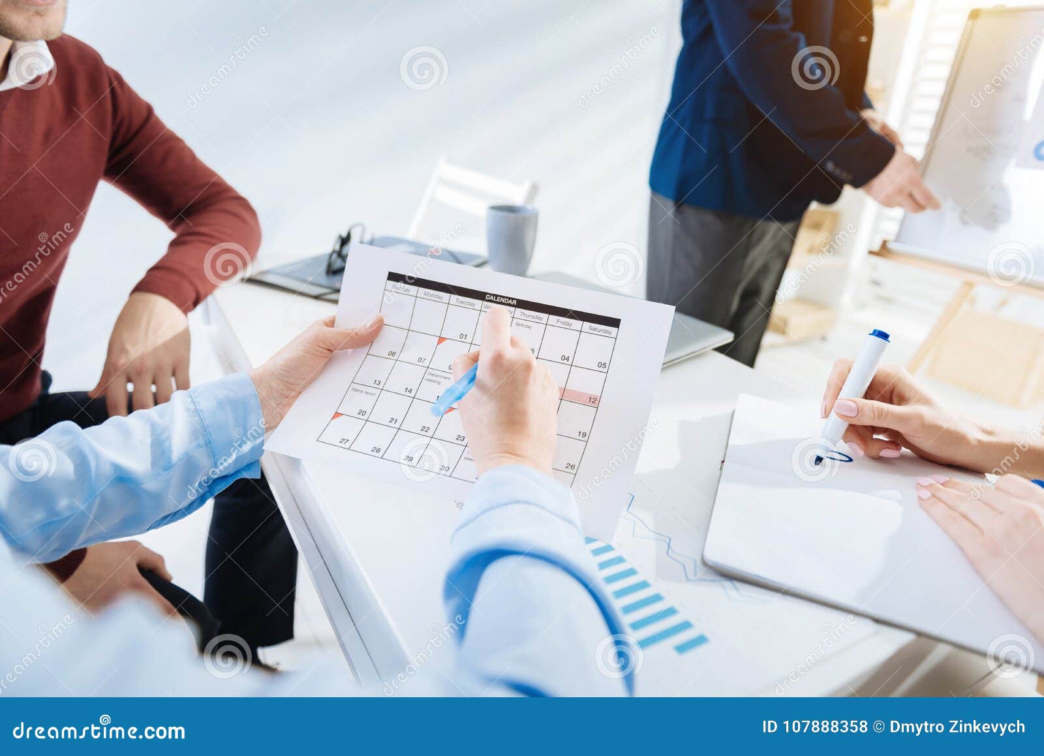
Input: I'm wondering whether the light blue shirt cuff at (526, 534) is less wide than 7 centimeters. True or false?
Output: false
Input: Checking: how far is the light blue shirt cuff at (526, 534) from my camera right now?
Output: 39.8 centimeters, roughly.
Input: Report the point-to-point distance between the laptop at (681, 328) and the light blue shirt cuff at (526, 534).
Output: Estimated: 45.5 centimeters.
